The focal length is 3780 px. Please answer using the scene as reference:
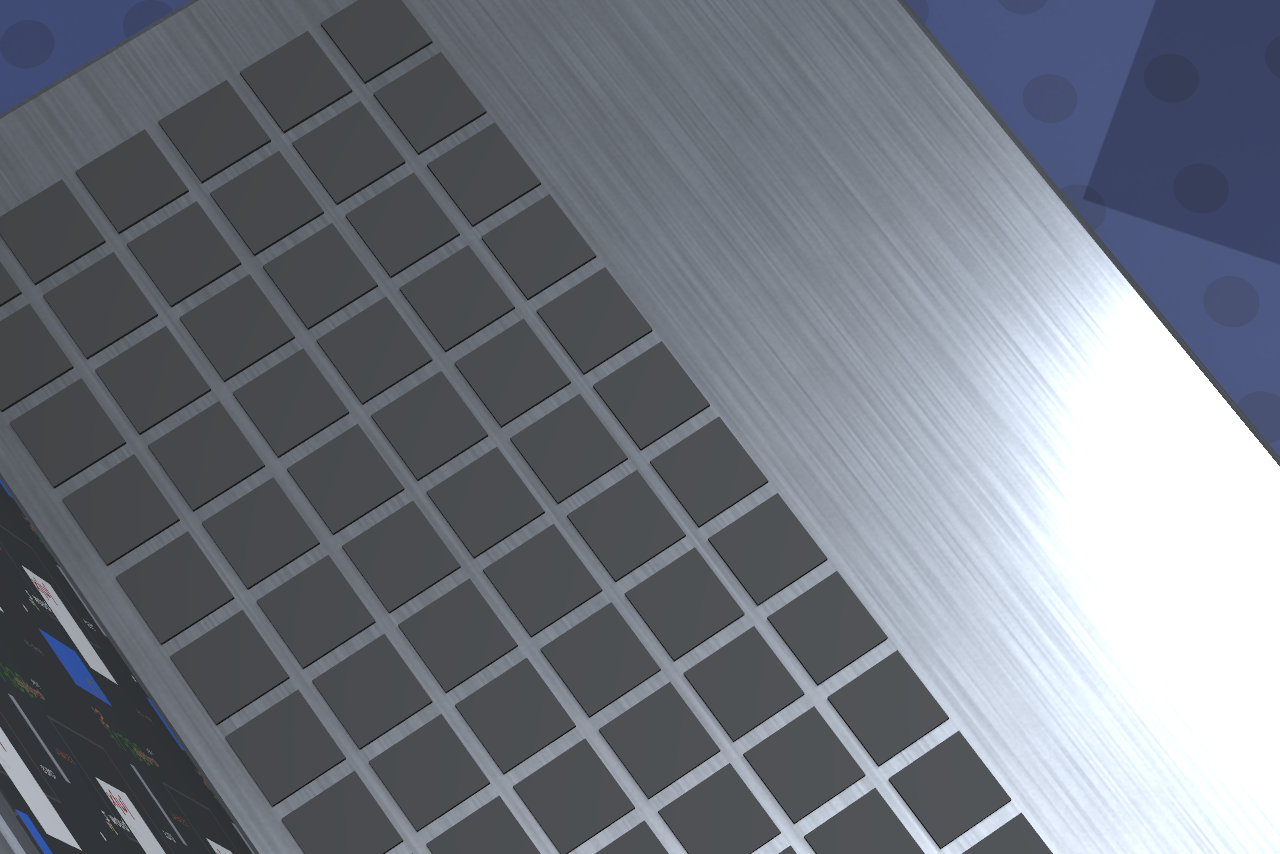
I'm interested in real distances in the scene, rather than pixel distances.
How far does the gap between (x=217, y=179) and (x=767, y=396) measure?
0.381ft

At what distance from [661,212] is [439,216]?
43 millimetres

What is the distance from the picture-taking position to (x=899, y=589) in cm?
70.4

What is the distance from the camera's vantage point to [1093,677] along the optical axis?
0.698m

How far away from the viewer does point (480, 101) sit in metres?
0.743

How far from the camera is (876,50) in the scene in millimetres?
747

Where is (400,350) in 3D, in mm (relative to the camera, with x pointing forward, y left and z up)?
(722, 46, 15)

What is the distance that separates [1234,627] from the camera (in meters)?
0.701

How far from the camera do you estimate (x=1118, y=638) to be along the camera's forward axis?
2.299 feet

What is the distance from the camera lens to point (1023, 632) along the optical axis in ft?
2.300

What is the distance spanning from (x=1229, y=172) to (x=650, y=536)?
142mm

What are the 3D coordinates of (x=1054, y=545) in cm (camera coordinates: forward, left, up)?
(70.8, -7.8, -2.2)

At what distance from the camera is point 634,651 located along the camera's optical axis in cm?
69.9

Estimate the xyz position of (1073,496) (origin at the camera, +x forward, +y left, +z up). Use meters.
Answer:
(0.711, -0.082, -0.013)

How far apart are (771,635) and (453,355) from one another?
83mm

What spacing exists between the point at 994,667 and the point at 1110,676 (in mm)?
21

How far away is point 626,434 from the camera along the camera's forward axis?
28.21 inches

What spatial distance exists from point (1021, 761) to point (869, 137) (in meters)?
0.130
